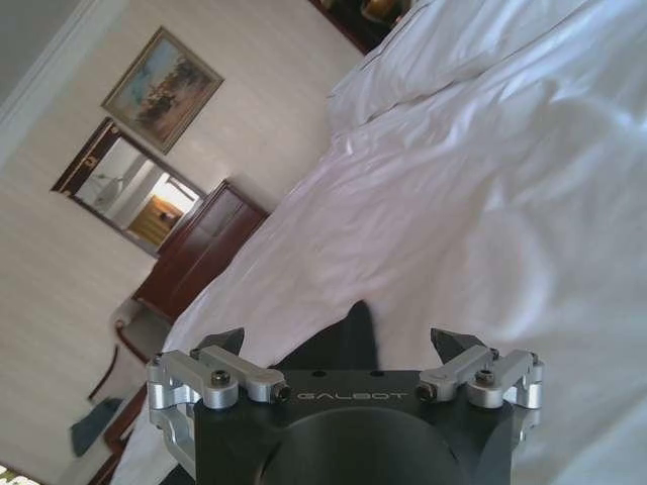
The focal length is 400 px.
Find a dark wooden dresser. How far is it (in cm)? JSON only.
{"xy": [196, 253], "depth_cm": 299.1}
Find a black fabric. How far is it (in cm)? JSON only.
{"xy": [88, 428], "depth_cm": 321.2}
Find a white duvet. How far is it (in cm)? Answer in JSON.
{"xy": [472, 202], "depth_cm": 39.5}
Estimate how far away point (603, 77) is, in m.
0.347
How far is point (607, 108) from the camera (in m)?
0.296
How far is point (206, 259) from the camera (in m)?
3.010
